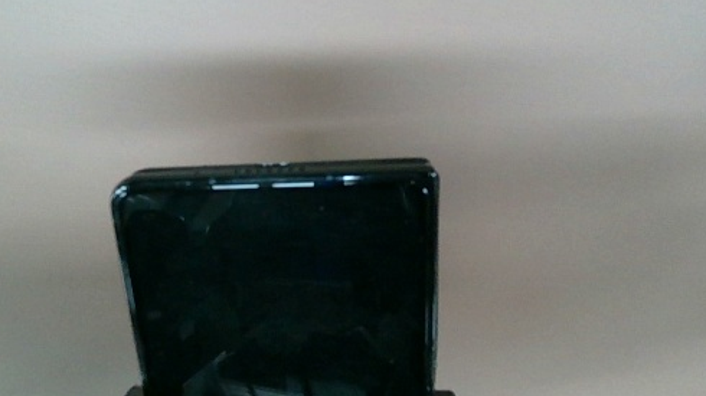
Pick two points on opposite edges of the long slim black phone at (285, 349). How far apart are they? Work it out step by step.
True size ≈ 7.4 cm
Edges: (139, 349), (434, 349)
Apparent size = 434 - 139 = 295 px
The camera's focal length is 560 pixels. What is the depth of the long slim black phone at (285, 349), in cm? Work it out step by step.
Distance from the camera = focal length · true size / apparent size = 560 · 7.4 / 295 = 14.0 cm
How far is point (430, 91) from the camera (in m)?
0.28
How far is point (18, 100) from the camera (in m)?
0.25
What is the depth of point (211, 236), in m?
0.13
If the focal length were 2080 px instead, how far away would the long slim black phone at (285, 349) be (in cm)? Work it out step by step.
Distance from the camera = focal length · true size / apparent size = 2080 · 7.4 / 295 = 52.2 cm
